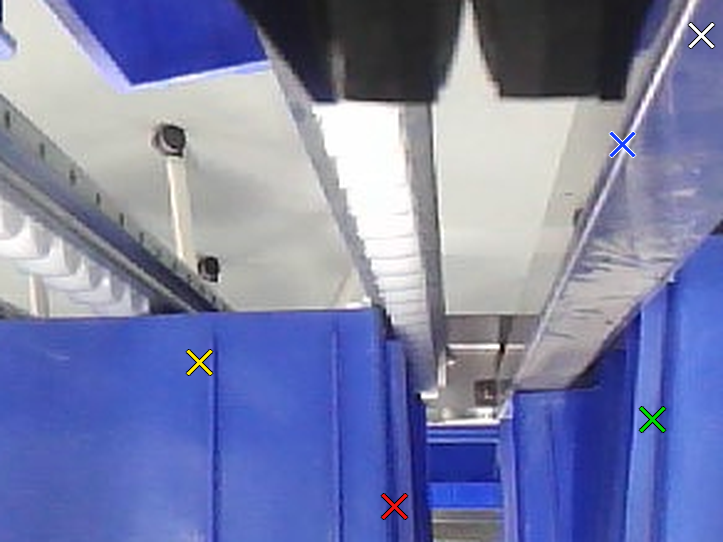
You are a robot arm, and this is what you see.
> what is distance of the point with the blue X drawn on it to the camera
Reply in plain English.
The distance between the lens and the point with the blue X drawn on it is 12.8 inches.
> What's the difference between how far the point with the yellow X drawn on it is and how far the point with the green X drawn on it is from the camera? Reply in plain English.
With the point with the green X drawn on it set to zero depth, the point with the yellow X drawn on it sits at 7.6 inches.
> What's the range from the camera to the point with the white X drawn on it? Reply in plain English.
From where the picture was taken, the point with the white X drawn on it is about 9.6 inches away.
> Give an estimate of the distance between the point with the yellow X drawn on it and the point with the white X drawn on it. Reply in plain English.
The vector from the point with the yellow X drawn on it to the point with the white X drawn on it has a length of 17.9 inches.
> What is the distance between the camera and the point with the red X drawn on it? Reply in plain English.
From where the picture was taken, the point with the red X drawn on it is about 25.1 inches away.
